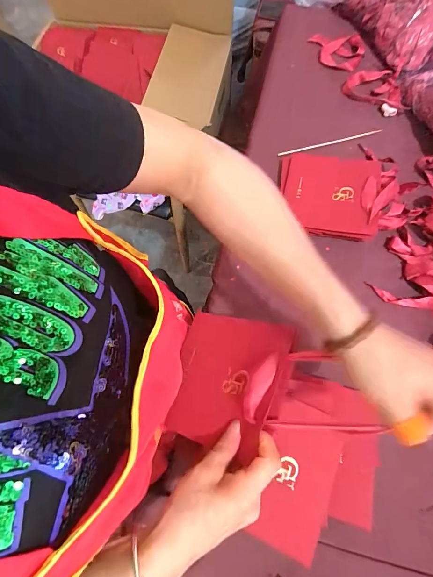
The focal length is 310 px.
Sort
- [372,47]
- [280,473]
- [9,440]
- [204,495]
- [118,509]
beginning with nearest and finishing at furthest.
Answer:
1. [9,440]
2. [118,509]
3. [204,495]
4. [280,473]
5. [372,47]

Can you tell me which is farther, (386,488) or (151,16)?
(151,16)

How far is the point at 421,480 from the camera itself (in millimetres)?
396

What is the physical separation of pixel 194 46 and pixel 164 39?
106 mm

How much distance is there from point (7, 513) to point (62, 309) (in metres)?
0.092

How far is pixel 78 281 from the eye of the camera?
0.547ft

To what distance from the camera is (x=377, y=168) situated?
1.625ft

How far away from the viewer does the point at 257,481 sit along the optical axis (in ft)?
0.864

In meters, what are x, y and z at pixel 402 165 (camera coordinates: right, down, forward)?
(0.331, -0.222, 0.562)

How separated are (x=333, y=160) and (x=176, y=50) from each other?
2.772 ft

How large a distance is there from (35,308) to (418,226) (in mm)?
559

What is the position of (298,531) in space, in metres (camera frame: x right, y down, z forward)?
(0.083, 0.248, 0.337)

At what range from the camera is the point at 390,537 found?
1.247 feet

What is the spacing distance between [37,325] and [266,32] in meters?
0.962

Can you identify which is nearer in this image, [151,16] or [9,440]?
[9,440]

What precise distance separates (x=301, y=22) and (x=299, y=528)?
2.934ft

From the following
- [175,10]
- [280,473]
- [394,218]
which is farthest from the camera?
[175,10]

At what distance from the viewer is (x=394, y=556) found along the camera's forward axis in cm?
37.5

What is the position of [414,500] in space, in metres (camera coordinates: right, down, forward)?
(0.231, 0.247, 0.390)

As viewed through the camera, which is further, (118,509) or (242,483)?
(242,483)

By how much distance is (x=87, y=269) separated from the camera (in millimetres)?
176

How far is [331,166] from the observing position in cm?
51.7

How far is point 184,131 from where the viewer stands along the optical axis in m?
0.255
